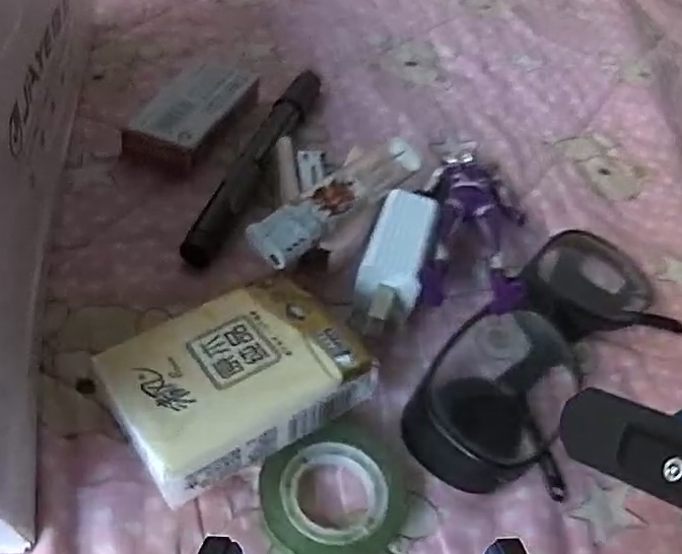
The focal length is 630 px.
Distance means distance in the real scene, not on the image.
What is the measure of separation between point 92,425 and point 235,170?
12.1 centimetres

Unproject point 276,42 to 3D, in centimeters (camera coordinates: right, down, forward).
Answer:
(-3.8, -13.9, 35.0)

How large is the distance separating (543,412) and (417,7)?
0.304 metres

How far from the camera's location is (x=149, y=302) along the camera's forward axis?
227 millimetres

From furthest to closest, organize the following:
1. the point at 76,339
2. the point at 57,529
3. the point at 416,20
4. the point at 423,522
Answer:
the point at 416,20 > the point at 76,339 > the point at 423,522 > the point at 57,529

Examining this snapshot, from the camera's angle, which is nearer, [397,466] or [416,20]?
[397,466]

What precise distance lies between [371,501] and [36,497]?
11.0 cm

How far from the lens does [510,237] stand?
0.921ft

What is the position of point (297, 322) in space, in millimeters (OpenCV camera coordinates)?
(-14, 14, 201)

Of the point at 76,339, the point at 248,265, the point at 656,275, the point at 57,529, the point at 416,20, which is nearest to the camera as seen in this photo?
the point at 57,529

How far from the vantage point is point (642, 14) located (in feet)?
1.632

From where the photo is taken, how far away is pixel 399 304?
23.0cm

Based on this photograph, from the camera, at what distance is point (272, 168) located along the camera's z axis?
0.277 metres

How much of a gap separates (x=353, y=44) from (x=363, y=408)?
0.237 metres

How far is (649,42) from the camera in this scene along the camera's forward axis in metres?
0.454

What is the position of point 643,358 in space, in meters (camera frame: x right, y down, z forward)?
(0.130, 0.031, 0.245)

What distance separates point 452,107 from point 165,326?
0.214 metres

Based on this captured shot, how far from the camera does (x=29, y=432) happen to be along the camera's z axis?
177mm

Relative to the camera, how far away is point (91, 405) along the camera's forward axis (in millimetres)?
198

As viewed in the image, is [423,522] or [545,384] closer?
[423,522]

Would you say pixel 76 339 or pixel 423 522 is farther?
pixel 76 339

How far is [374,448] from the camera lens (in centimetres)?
20.1

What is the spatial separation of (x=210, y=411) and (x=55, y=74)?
5.82 inches
